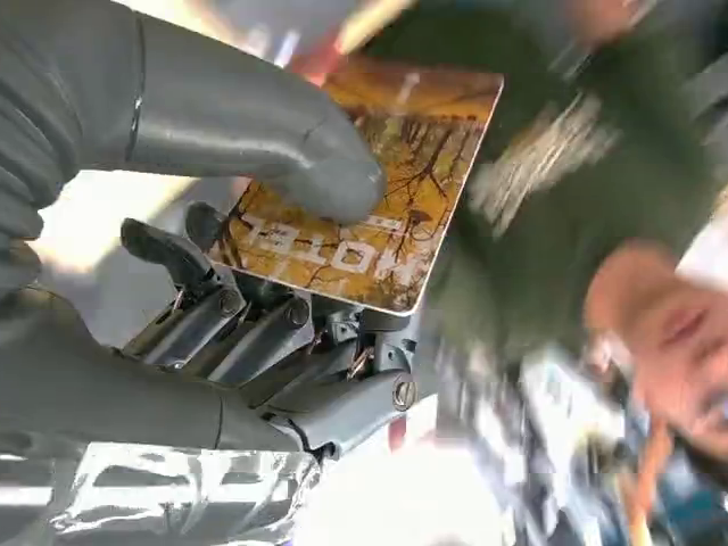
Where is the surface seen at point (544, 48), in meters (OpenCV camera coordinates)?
(0.245, -0.305, 0.661)

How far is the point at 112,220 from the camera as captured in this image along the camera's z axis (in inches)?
22.72

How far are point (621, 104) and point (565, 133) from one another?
8.2 centimetres

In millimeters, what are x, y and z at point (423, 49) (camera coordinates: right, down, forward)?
(83, -310, 681)

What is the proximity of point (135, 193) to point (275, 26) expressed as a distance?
0.804 feet

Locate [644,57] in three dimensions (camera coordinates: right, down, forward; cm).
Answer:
(36.6, -28.1, 62.9)

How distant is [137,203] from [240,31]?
0.237m

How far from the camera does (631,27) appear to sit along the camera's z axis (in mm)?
646

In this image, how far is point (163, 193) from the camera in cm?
58.4

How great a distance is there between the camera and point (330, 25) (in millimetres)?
495

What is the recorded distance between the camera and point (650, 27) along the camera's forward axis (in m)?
0.641

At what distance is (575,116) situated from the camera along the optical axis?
635 millimetres

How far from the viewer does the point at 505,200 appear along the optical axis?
25.19 inches

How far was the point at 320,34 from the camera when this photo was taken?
1.638ft

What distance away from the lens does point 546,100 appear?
0.642m

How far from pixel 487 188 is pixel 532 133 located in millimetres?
93
